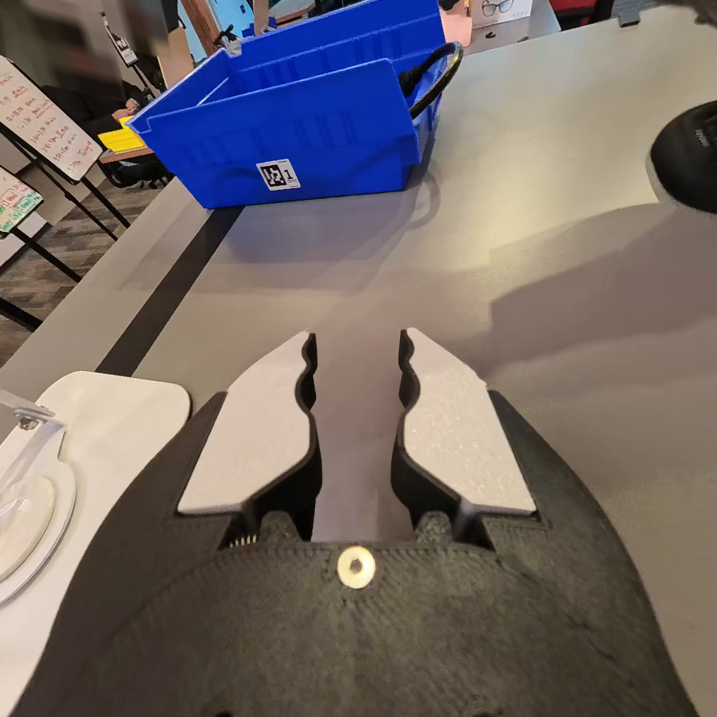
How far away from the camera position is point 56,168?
1.073m

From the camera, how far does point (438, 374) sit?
0.098 metres

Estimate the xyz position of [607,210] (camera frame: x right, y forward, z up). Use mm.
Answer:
(184, 222, 110)

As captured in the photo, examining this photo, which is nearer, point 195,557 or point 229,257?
point 195,557

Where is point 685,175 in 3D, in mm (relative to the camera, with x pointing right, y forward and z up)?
(225, 207, 126)

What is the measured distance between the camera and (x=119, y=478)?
0.650 feet

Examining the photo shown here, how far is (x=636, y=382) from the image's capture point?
0.510ft

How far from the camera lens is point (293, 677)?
3.9 cm

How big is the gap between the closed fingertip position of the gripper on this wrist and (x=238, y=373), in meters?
0.126

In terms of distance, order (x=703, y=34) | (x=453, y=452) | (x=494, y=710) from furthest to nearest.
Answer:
(x=703, y=34), (x=453, y=452), (x=494, y=710)

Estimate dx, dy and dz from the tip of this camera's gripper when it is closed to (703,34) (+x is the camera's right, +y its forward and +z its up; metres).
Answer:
(0.362, 0.173, 0.329)

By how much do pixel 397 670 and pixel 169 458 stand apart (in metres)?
0.061

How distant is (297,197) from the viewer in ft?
1.105

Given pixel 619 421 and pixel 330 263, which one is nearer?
pixel 619 421

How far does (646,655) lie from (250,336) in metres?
0.248

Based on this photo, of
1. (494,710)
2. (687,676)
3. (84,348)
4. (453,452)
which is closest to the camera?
(494,710)

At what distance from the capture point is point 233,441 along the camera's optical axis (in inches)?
2.95

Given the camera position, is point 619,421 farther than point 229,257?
No

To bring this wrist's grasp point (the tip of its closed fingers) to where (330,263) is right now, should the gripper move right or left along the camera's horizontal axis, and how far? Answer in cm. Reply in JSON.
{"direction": "left", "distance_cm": 2.5}

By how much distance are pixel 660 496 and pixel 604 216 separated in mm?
194

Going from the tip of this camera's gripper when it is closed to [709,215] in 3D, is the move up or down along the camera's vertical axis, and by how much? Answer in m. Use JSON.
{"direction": "up", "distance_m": 0.083}

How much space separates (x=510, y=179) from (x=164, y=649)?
1.136ft

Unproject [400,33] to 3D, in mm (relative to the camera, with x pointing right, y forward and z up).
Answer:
(47, 339, 366)

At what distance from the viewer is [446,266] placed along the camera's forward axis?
0.234 meters

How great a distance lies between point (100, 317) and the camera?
0.315 metres

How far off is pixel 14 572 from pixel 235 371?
16.7 centimetres

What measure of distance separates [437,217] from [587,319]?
0.150 meters
